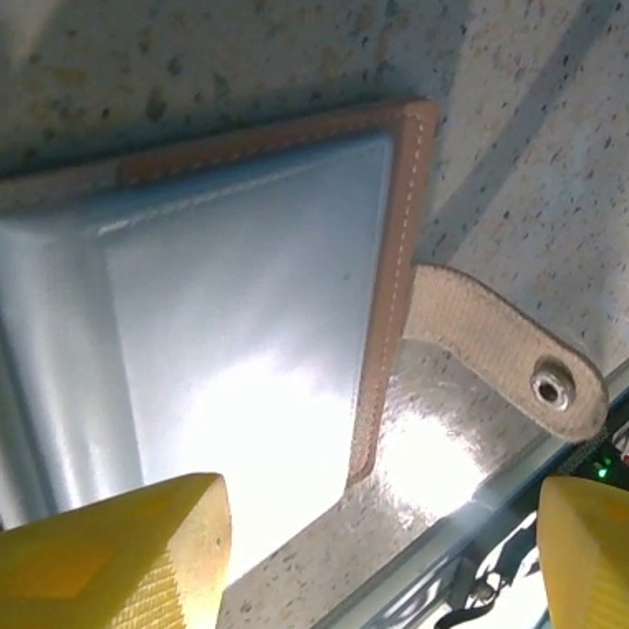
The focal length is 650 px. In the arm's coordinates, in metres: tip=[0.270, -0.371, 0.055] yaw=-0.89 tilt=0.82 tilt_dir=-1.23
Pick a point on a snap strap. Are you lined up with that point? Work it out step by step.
Snap strap: at (507, 348)
Spot straight below the gripper: (246, 381)
Error right in the image ≈ 0.053 m
Error up in the image ≈ -0.017 m (measured in the arm's xy plane; from this camera angle, the point appears above the landing spot)
Image right, in the arm's axes = (cos(yaw), sin(yaw)) = (cos(-0.89), sin(-0.89)) = (0.629, -0.777)
Image up, in the arm's axes = (-sin(yaw), cos(yaw)) = (0.777, 0.629)
Move = error right × image right + error up × image up = 0.053 × (0.629, -0.777) + (-0.017) × (0.777, 0.629) = (0.020, -0.052) m
Goal = tip + move = (0.270, -0.371) + (0.020, -0.052) = (0.290, -0.423) m
Distance to move = √(0.020² + (-0.052)²) = 0.056 m
Lined up (within 0.02 m)? 0.056 ≥ 0.02, so no
